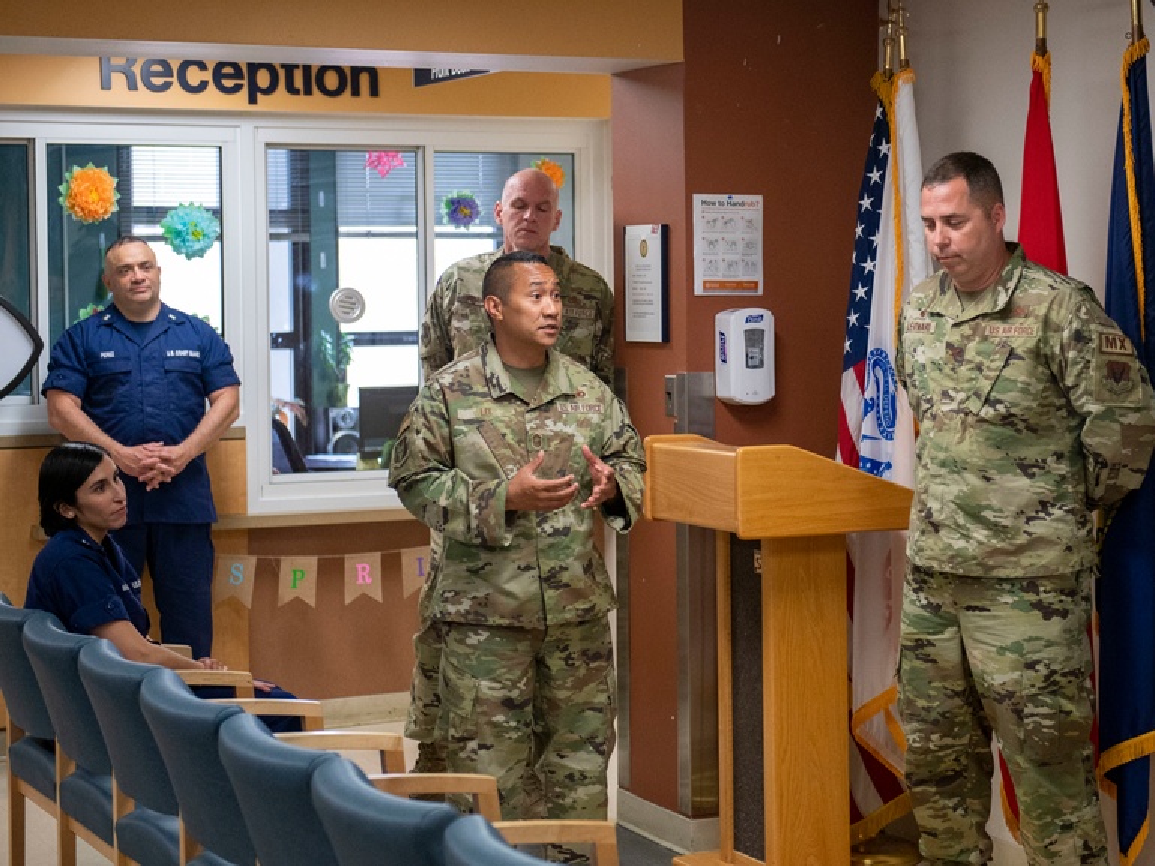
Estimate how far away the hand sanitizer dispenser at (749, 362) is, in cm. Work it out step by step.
Opposite edges: (745, 308), (747, 405)
True size ≈ 29.7 cm
Size in the image = √((747 − 745)² + (405 − 308)²) = 97 px
Focal length ≈ 1730 px
Depth = focal length × true size ÷ size in the image = 1730 × 29.7 ÷ 97 = 529.7 cm
